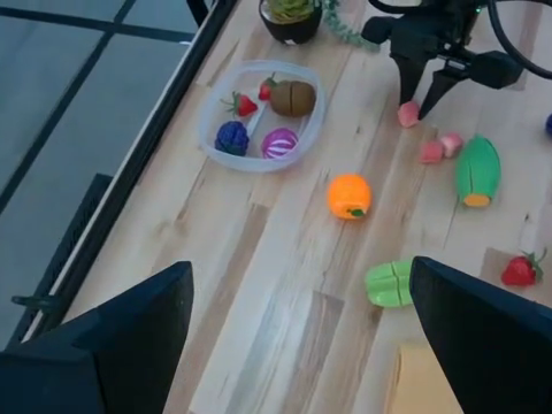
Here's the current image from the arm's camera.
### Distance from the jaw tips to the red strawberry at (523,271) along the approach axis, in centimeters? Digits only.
24.6

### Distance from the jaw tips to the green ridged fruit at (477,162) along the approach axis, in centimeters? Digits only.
32.6

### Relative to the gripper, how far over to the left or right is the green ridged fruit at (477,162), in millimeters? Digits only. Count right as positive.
234

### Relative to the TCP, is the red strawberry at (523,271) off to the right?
Yes

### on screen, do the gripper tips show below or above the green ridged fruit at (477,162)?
Below

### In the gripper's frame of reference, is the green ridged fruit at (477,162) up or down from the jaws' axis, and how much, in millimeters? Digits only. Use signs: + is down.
38

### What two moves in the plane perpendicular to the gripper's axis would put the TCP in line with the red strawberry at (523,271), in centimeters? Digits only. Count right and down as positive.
(25.9, 13.6)

